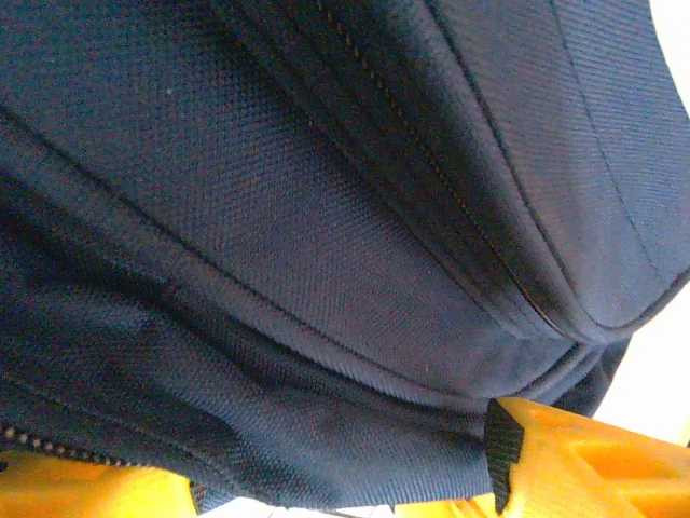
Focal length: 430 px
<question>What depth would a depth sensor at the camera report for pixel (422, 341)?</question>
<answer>about 0.096 m</answer>
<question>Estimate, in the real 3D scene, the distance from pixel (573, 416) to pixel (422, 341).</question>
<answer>about 0.032 m</answer>
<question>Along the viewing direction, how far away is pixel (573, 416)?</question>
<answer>about 0.079 m</answer>
